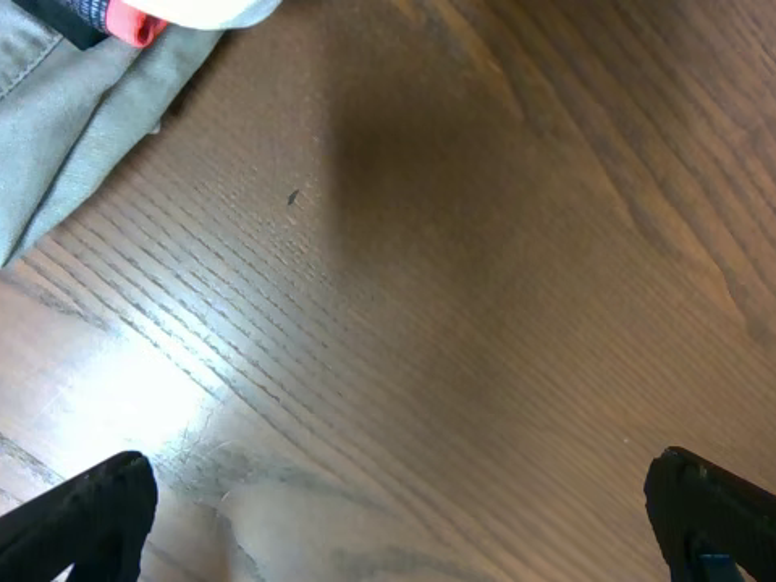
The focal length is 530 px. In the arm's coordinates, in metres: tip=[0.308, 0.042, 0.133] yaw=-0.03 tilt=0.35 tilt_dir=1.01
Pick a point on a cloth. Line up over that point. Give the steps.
Cloth: pixel (16, 112)
Spot straight below the gripper: (343, 315)
Gap right in the image ≈ -0.103 m
Gap up in the image ≈ 0.076 m
Image right, in the arm's axes = (cos(yaw), sin(yaw)) = (cos(-0.03), sin(-0.03)) = (1.000, -0.030)
Image up, in the arm's axes = (-sin(yaw), cos(yaw)) = (0.030, 1.000)
Move = gap right * image right + gap up * image up = -0.103 * (1.000, -0.030) + 0.076 * (0.030, 1.000) = (-0.101, 0.079) m
New position = tip + move = (0.308, 0.042) + (-0.101, 0.079) = (0.207, 0.121) m
Length of the move = sqrt((-0.101)^2 + 0.079^2) = 0.128 m
Already lined up (within 0.02 m)? 0.128 >= 0.02, so no
